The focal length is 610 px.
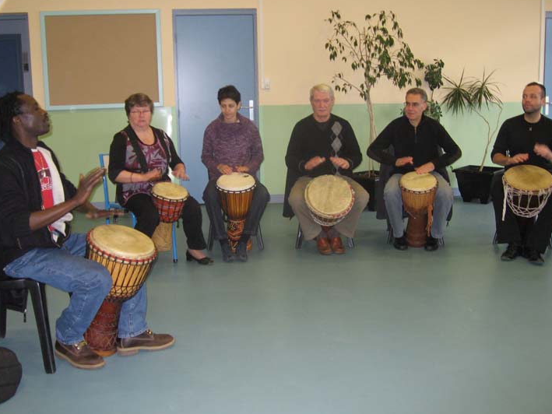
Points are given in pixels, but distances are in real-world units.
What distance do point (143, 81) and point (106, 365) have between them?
4.52 m

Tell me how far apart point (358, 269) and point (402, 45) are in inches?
144

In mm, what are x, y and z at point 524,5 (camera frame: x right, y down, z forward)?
(2882, -2346, 7107)

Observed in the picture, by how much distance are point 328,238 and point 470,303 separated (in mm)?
1459

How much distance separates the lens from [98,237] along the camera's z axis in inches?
101

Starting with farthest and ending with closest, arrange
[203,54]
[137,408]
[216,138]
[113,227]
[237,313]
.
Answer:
1. [203,54]
2. [216,138]
3. [237,313]
4. [113,227]
5. [137,408]

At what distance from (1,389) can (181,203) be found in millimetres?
1865

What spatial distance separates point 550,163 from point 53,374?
352cm

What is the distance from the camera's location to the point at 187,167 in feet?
22.7

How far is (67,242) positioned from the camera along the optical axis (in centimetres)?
277

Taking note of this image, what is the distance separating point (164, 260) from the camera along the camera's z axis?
14.4 feet

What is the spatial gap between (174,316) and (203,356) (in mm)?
574

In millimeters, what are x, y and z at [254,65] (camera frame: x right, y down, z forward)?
(-242, -1566, 6737)

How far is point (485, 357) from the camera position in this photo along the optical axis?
2.62 metres

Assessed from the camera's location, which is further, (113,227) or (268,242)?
(268,242)

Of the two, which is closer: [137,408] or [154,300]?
[137,408]

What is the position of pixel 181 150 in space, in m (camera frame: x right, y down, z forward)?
(-1.06, -0.63, 6.80)

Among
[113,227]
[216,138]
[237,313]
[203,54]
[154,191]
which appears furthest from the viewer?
[203,54]

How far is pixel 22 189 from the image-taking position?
2.43 metres

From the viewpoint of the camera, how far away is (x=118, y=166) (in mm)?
3916

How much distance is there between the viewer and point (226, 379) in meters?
2.47

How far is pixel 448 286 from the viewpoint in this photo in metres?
3.62

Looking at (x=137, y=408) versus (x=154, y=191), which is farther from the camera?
(x=154, y=191)
